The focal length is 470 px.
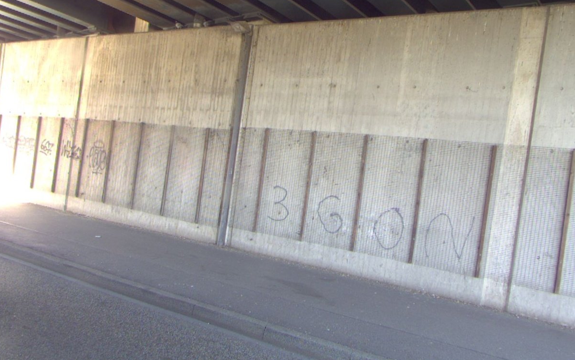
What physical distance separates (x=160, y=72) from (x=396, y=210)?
650 cm

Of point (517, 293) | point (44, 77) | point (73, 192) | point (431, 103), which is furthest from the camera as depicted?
point (44, 77)

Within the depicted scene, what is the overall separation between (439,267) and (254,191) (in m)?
3.88

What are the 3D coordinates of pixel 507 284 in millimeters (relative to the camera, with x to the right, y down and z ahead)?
(3315, 1518, 7129)

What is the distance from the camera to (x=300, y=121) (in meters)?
9.17

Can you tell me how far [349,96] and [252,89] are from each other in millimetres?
2181

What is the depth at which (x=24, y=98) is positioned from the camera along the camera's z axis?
1410cm

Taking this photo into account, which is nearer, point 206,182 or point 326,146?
point 326,146

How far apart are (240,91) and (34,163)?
24.3 ft

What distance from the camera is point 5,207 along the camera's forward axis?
40.4 feet

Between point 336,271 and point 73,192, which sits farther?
point 73,192

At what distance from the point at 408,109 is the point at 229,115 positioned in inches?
150

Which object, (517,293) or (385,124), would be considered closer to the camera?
(517,293)

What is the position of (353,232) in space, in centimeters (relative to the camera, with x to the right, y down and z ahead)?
(117, 89, 840)

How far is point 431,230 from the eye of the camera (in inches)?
305

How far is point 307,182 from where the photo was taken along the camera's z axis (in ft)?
29.5

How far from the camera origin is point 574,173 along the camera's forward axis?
6.75m

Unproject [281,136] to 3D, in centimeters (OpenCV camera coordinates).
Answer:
(-13, -81, 938)

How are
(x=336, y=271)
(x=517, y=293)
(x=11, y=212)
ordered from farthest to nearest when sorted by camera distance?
(x=11, y=212) > (x=336, y=271) > (x=517, y=293)

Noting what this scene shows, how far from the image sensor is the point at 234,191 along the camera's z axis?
9893 millimetres

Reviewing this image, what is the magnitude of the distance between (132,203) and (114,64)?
3535mm

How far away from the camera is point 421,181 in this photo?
7875 millimetres

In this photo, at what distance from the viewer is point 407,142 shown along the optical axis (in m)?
8.11
